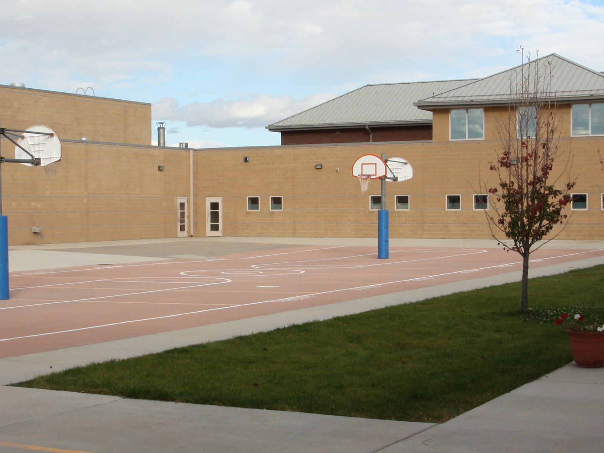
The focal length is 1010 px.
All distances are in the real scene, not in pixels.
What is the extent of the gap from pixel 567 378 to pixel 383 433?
3724 millimetres

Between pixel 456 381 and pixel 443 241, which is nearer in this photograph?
pixel 456 381

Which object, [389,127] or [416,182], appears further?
[389,127]

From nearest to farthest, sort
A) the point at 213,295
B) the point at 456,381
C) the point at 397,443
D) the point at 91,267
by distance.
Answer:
the point at 397,443 → the point at 456,381 → the point at 213,295 → the point at 91,267

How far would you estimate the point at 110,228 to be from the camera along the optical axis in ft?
166

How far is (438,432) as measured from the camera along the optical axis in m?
8.71

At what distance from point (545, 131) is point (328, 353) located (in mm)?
29476

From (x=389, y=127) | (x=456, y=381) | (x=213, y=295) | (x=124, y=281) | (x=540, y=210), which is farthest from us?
(x=389, y=127)

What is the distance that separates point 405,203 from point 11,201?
811 inches

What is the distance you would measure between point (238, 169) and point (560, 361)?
45.5 meters

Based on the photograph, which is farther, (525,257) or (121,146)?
(121,146)

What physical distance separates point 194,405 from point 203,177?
4869 cm

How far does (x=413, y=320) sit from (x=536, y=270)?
548 inches

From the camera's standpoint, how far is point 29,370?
12216 millimetres

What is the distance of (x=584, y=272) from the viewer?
28.7 m

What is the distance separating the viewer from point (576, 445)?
8232mm

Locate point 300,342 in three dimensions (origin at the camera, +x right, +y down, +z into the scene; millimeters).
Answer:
(-23, 1660, 14452)

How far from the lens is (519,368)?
12.1 metres

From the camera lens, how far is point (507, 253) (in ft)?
124

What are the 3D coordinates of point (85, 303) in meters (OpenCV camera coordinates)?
(-4.57, 1.63, 21.10)

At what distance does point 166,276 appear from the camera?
94.7 feet

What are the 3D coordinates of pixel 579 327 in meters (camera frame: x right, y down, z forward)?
(3.32, 1.21, 12.14)

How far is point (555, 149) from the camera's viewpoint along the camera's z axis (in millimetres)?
20539
